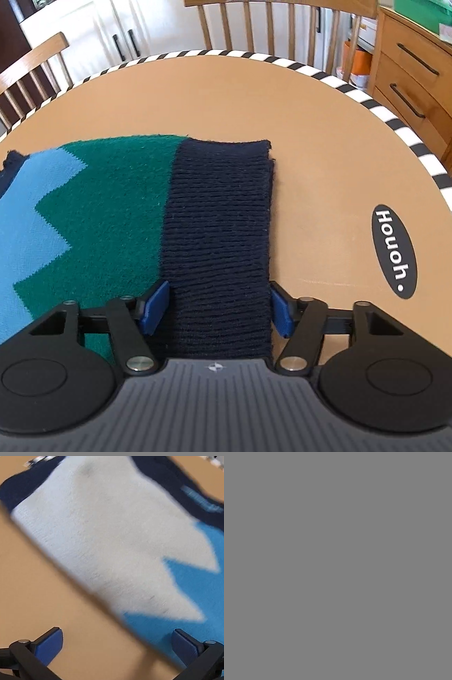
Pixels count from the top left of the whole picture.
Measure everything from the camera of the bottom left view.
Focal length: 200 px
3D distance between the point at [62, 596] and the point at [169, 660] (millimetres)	102
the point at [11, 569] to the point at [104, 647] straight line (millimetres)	95
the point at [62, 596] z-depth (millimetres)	148
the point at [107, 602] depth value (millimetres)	158
